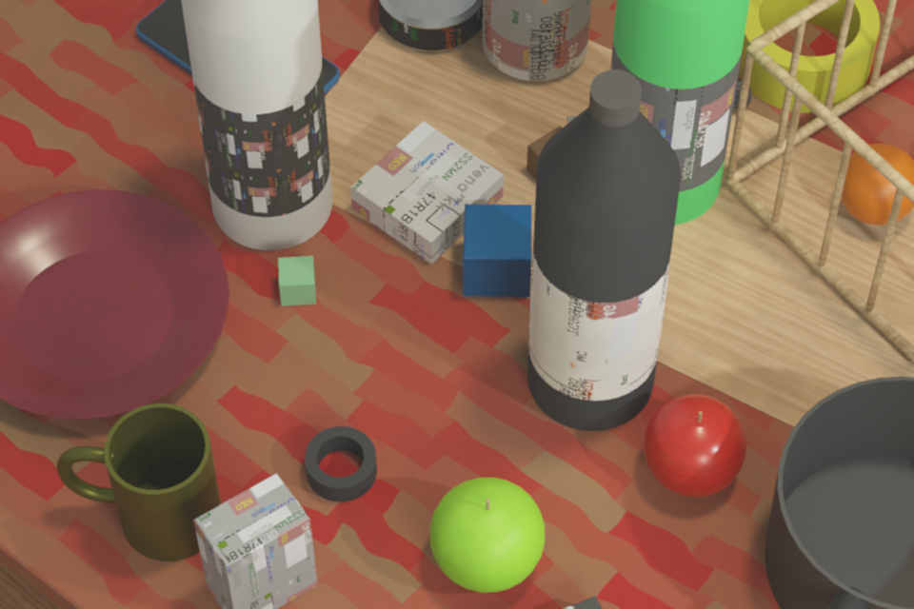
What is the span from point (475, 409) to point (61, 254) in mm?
323

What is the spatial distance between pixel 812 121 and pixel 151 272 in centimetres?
50.1

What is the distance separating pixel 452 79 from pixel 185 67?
0.204 meters

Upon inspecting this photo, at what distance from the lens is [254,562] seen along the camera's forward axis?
1415 mm

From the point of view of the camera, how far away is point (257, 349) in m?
1.595

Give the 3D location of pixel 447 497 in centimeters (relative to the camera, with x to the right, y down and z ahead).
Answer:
(-0.6, 12.4, 146.3)

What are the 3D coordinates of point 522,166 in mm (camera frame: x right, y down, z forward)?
(48, -102, 1685)

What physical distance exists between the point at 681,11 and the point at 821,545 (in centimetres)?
36.2

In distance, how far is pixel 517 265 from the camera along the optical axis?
1.586 m

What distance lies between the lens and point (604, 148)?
1.340 m

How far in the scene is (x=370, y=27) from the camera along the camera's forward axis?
1.763 m

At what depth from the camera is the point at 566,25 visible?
167.9cm

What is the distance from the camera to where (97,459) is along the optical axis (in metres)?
1.457

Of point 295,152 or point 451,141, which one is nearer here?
point 295,152

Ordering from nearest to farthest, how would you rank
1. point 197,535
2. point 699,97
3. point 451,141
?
1. point 197,535
2. point 699,97
3. point 451,141

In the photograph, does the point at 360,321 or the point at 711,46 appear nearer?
the point at 711,46

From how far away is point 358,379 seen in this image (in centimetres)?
158.1

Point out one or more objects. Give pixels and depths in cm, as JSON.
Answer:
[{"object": "ball", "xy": [874, 189], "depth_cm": 161.0}, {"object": "plate", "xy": [105, 303], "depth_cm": 161.2}]
